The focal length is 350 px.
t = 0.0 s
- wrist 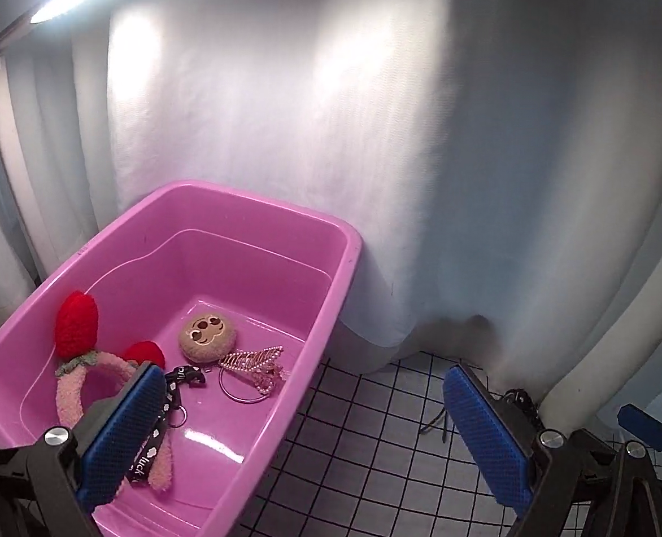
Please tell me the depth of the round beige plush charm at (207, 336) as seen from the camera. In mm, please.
390 millimeters.
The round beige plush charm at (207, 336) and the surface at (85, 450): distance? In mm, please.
348 millimeters.
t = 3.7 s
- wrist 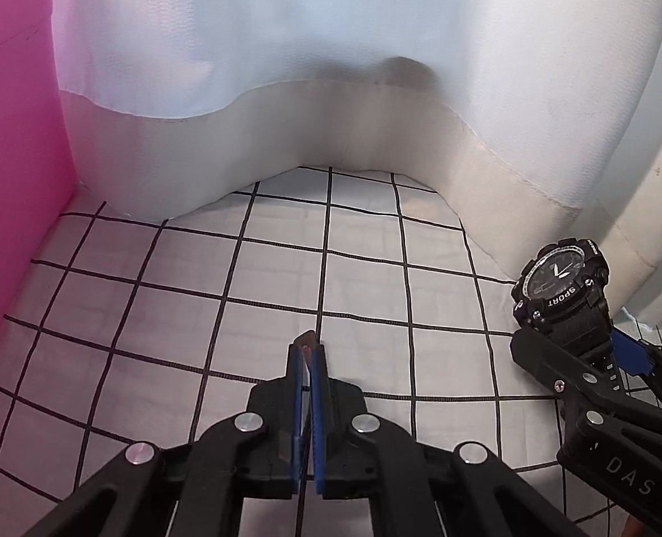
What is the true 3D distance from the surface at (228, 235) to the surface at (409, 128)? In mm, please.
136 millimeters.
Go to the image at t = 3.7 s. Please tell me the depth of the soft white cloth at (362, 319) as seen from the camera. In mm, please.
167 millimeters.
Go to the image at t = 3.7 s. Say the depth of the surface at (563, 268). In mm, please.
137 millimeters.
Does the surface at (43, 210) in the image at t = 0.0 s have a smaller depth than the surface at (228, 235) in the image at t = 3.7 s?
No.
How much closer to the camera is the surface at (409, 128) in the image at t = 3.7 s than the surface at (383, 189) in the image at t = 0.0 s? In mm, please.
72 millimeters.
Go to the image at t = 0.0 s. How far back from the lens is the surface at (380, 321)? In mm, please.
374 millimeters.
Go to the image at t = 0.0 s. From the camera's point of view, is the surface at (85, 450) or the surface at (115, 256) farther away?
The surface at (115, 256).
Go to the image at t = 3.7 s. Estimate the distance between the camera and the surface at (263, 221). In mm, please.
192 millimeters.
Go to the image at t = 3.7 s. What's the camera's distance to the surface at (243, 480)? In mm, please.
63 millimeters.
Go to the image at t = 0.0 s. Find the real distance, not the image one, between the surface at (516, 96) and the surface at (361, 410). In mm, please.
378 millimeters.
